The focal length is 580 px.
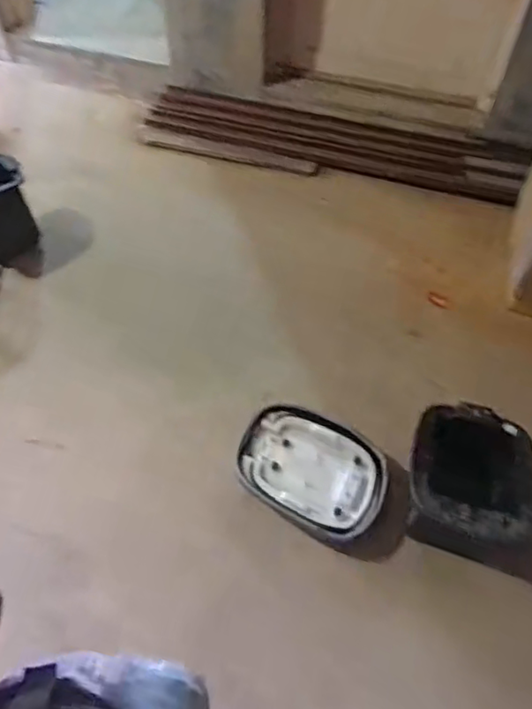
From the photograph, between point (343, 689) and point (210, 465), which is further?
point (210, 465)

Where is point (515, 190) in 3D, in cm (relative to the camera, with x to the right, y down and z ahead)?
(91.2, -60.8, 214.7)

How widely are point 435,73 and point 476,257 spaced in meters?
0.755

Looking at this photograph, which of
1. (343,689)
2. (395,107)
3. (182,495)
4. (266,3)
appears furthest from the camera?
(395,107)

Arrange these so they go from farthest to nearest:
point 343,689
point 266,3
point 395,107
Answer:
point 395,107
point 266,3
point 343,689

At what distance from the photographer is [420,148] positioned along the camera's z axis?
2288mm

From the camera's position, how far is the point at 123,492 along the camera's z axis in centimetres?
147.0

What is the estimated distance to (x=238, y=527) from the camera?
144.0 centimetres

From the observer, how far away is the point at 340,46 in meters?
2.182

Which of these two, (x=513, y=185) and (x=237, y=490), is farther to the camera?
(x=513, y=185)

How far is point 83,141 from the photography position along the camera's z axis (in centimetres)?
231.8

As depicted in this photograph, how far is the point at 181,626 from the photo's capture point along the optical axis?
1.364 metres

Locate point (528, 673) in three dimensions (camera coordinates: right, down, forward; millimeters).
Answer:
(542, 654, 1369)

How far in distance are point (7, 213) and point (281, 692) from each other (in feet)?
4.930

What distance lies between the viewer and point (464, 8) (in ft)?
6.397

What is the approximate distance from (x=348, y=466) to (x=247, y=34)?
65.74 inches

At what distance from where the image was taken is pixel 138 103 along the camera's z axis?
2.343 metres

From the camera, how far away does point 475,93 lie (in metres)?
2.103

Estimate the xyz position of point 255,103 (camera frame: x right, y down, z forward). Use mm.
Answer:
(-46, -1087, 2403)

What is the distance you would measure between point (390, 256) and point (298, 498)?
962mm

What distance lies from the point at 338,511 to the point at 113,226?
4.598 ft

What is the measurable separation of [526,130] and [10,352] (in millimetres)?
1899

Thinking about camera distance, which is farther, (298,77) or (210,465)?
(298,77)
